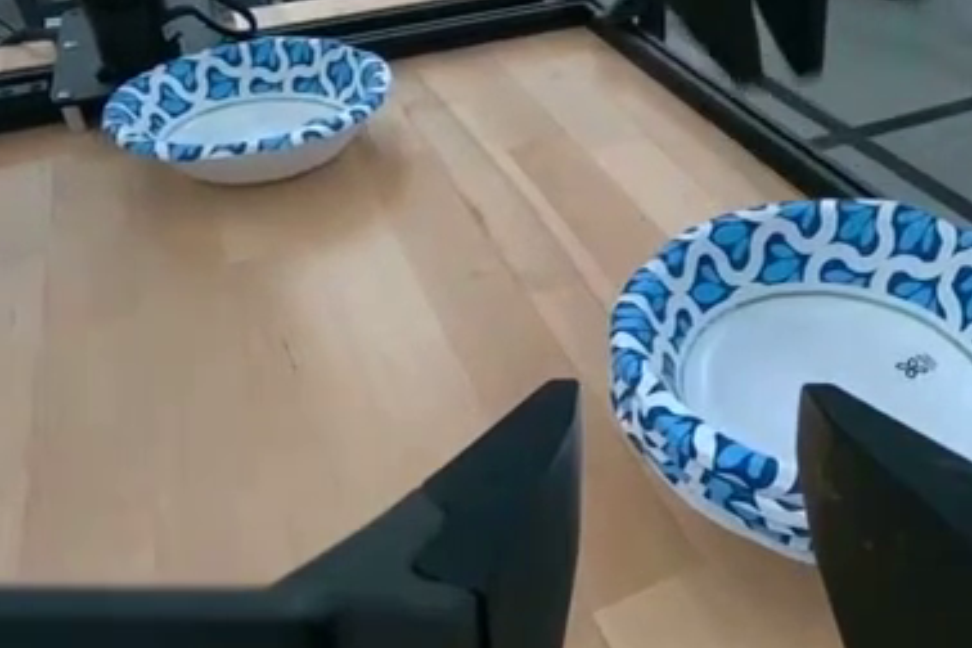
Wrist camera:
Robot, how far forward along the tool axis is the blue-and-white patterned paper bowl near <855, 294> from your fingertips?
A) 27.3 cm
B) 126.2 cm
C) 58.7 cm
A) 27.3 cm
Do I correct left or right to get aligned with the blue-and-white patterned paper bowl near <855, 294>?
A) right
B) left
A) right
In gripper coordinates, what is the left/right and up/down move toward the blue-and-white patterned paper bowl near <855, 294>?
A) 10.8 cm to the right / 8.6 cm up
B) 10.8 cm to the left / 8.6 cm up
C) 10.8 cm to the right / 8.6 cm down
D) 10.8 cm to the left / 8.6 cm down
C) 10.8 cm to the right / 8.6 cm down
